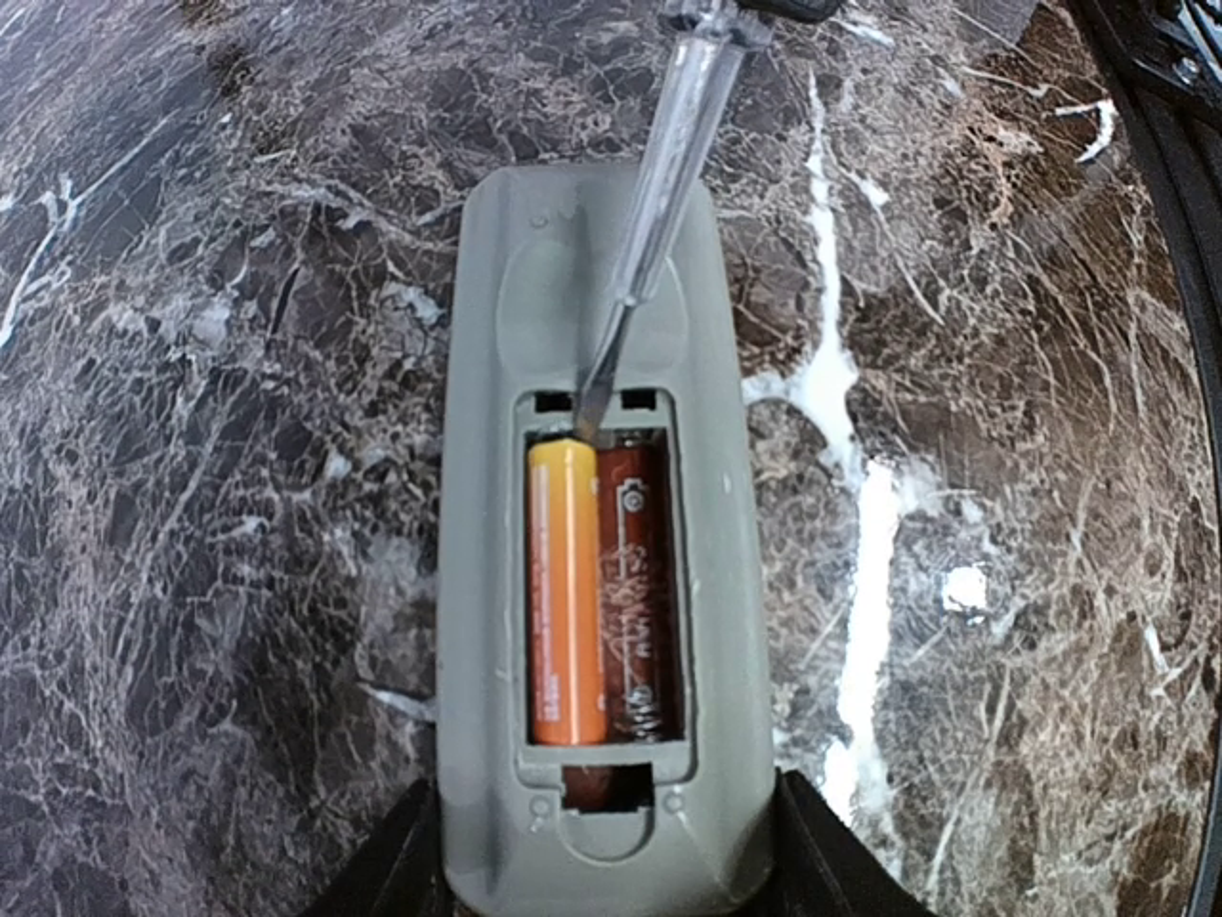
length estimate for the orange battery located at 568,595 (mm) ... 43
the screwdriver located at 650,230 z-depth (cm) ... 7.9
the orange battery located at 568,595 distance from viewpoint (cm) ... 8.8
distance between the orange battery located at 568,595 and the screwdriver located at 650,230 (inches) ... 1.9
